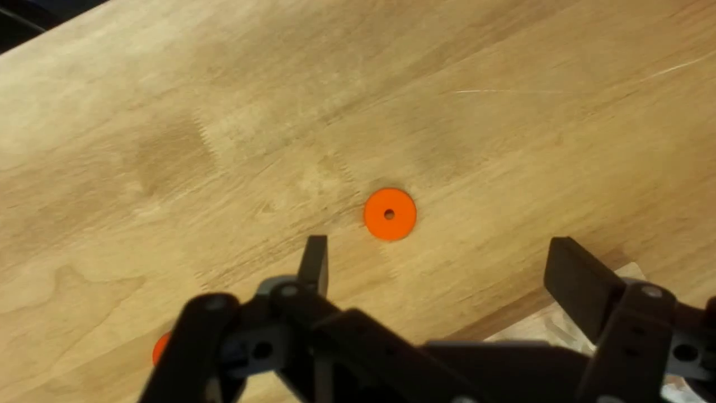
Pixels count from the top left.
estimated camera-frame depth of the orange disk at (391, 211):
300 millimetres.
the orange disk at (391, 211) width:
37 millimetres.
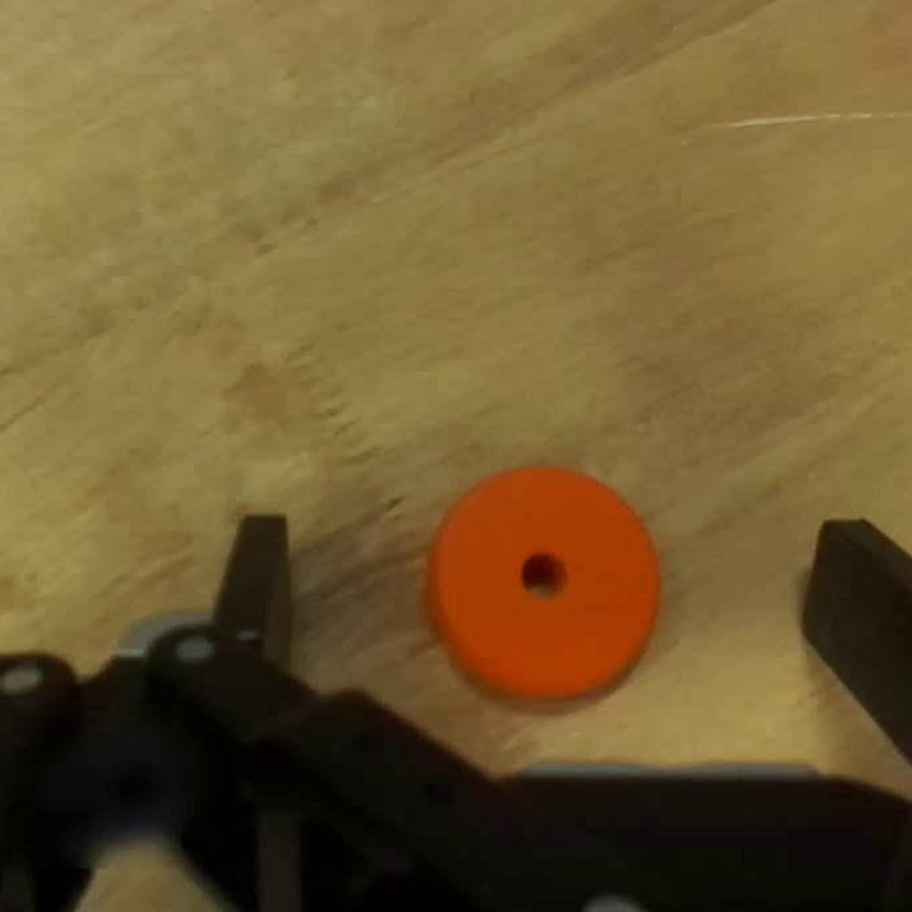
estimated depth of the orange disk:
159 millimetres.
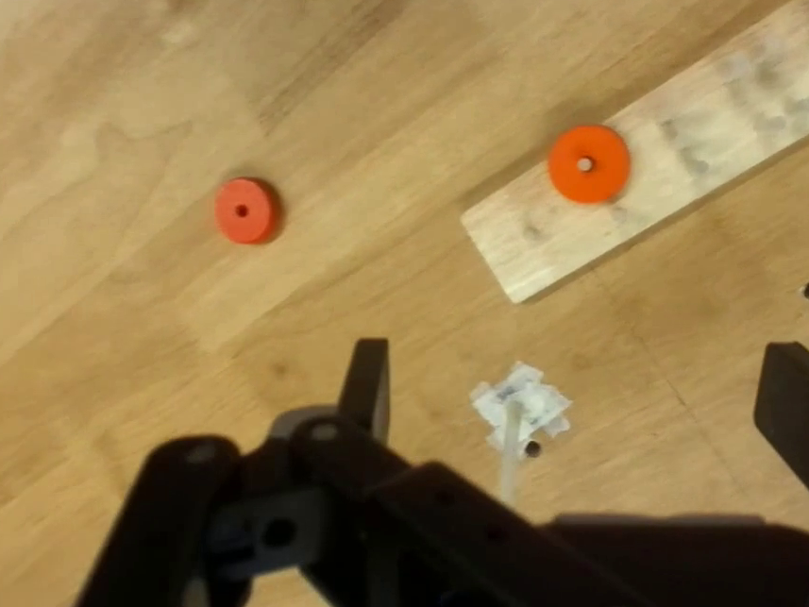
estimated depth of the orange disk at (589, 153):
323 millimetres.
